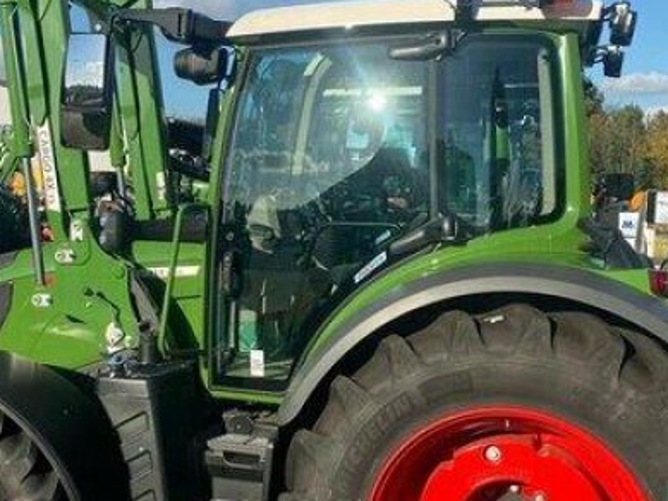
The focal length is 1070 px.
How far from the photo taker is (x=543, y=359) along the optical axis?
3.31 m

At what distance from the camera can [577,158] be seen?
3907mm

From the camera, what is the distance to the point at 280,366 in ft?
13.6

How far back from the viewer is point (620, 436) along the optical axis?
3261mm

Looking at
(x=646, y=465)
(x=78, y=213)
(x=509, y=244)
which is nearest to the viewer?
(x=646, y=465)

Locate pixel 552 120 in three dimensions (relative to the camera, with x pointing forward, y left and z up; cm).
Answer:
(389, -77, 46)

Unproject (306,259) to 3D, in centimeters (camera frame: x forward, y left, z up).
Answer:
(413, 11, -4)

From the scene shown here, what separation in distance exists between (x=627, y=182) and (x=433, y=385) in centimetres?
244

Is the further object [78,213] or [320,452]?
[78,213]

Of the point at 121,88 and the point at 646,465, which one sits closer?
the point at 646,465

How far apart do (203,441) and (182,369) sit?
29 cm

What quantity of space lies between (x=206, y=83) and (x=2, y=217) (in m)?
18.4

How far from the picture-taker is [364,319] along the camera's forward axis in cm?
354

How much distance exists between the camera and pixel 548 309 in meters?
3.57

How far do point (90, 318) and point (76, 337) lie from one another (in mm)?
98

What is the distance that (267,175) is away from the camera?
13.5 ft

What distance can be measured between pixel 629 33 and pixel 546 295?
125cm

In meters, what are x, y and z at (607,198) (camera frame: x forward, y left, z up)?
(5.34, -1.32, 0.25)

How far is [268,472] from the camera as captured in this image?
3686 millimetres

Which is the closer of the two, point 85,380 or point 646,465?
point 646,465

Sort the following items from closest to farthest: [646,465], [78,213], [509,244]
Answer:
[646,465]
[509,244]
[78,213]

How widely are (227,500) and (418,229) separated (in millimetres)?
1245

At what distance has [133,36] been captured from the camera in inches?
190
